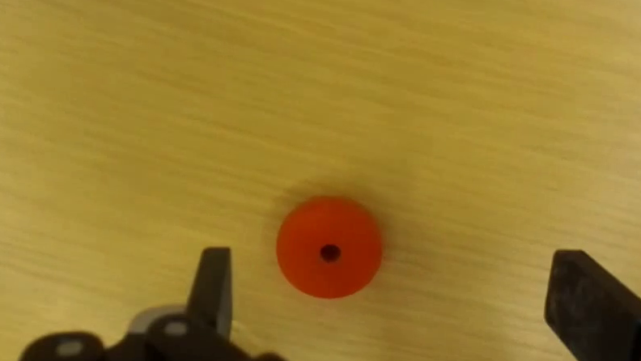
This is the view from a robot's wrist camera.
<question>What's the spatial distance between pixel (x=479, y=99) and the orange block at (x=329, y=236)?
A: 11.6 centimeters
B: 6.8 centimeters</question>
<answer>B: 6.8 centimeters</answer>
<question>At what distance from the camera does pixel (x=43, y=296) appear?
A: 22.4 centimeters
B: 41.8 centimeters</question>
<answer>A: 22.4 centimeters</answer>
<question>Please tell me the depth of the orange block at (x=329, y=236) as seen from the camera.
A: 20.7 centimeters
B: 33.6 centimeters</question>
<answer>A: 20.7 centimeters</answer>
<question>How far do you reckon pixel (x=129, y=176) is from pixel (x=320, y=167)?
A: 6.8 centimeters
B: 4.6 centimeters</question>
<answer>A: 6.8 centimeters</answer>
<question>Is pixel (x=479, y=99) at less than 40 centimeters from the camera?
A: No
B: Yes</question>
<answer>B: Yes</answer>
<question>Estimate the distance that separates pixel (x=43, y=296) and pixel (x=30, y=204).
A: 23.0 centimeters
B: 7.0 centimeters
C: 3.8 centimeters
D: 12.7 centimeters</question>
<answer>C: 3.8 centimeters</answer>
<question>What's the distance from my viewpoint to pixel (x=320, y=167)?
A: 20.9 centimeters
B: 9.6 centimeters
C: 100.3 centimeters
D: 45.8 centimeters</question>
<answer>A: 20.9 centimeters</answer>
<question>So is pixel (x=19, y=234) further from the camera than 10 centimeters, would you say?
A: No
B: Yes</question>
<answer>B: Yes</answer>
